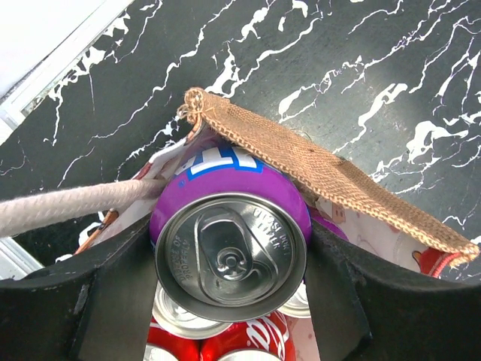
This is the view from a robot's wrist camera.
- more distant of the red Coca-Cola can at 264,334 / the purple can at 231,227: red Coca-Cola can
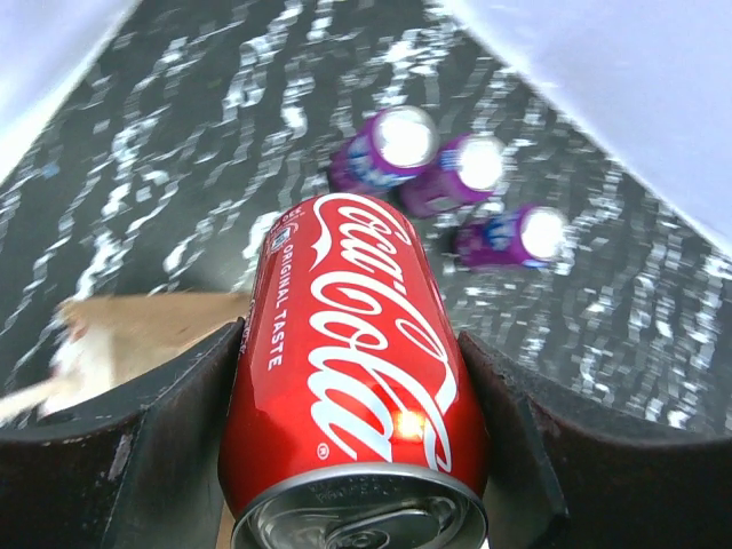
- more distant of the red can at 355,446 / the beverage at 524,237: beverage
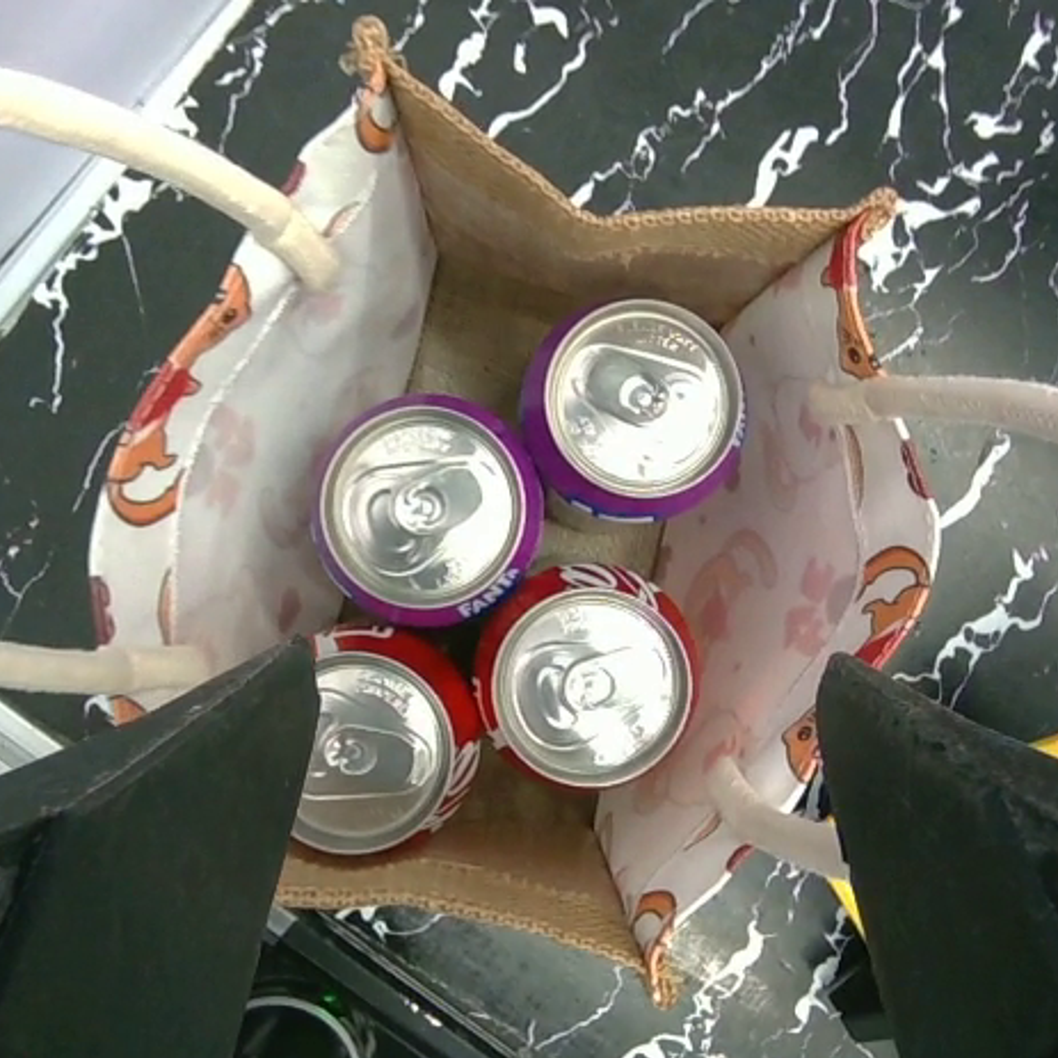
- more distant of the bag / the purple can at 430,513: bag
